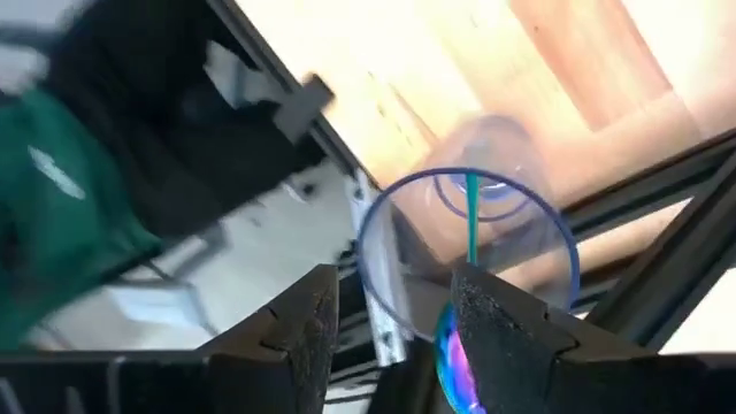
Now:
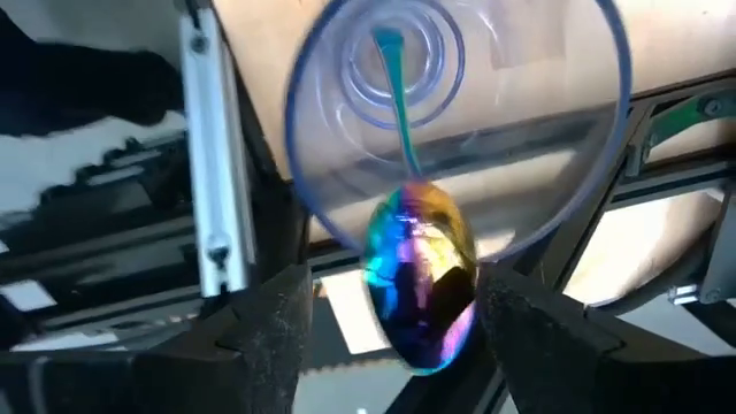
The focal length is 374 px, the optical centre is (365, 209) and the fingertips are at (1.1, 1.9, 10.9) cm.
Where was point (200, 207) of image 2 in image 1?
[372, 305]
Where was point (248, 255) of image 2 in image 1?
[405, 335]
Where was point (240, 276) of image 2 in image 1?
[400, 351]
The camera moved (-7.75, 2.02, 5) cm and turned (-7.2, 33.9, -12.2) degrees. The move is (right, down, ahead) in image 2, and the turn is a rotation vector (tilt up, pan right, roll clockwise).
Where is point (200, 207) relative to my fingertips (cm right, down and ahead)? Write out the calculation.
Match in image 1: (372, 305)
Lens distortion: small
With the camera's turn undone = (372, 305) rotated by (7.2, -33.9, 12.2) degrees = (107, 242)
Parallax in x = 107 − 200 = -93 px
Pixels from centre = 107 − 365 = -258 px
Depth = (focal length × move right − pixels from centre × move ahead) / parallax = (374 × (-7.75) − (-258) × 5) / (-93) = (-2898.5 − (-1290)) / (-93) = -1608.5 / (-93) = 17.3 cm
Right of the camera = (x − centre x) × depth / focal length = (200 − 365) × 17.3 / 374 = -7.6 cm
Down from the camera = (y − centre y) × depth / focal length = (207 − 209) × 17.3 / 374 = -0.1 cm
Offset = (right, down, depth) − fingertips = (-7.6, -0.1, 17.3) − (1.1, 1.9, 10.9) = (-8.7, -2.0, 6.4) cm
If I closed now, would that point be between the fingertips? no
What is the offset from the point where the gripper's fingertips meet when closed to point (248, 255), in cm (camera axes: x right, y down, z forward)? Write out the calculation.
Match in image 1: (405, 335)
Lens distortion: small
With the camera's turn undone = (405, 335) rotated by (7.2, -33.9, 12.2) degrees = (145, 278)
Parallax in x = 145 − 248 = -103 px
Pixels from centre = 145 − 365 = -220 px
Depth = (focal length × move right − pixels from centre × move ahead) / parallax = (374 × (-7.75) − (-220) × 5) / (-103) = (-2898.5 − (-1100)) / (-103) = -1798.5 / (-103) = 17.5 cm
Right of the camera = (x − centre x) × depth / focal length = (248 − 365) × 17.5 / 374 = -5.5 cm
Down from the camera = (y − centre y) × depth / focal length = (255 − 209) × 17.5 / 374 = 2.2 cm
Offset = (right, down, depth) − fingertips = (-5.5, 2.2, 17.5) − (1.1, 1.9, 10.9) = (-6.6, 0.3, 6.6) cm
If I closed now, would that point be between the fingertips? no
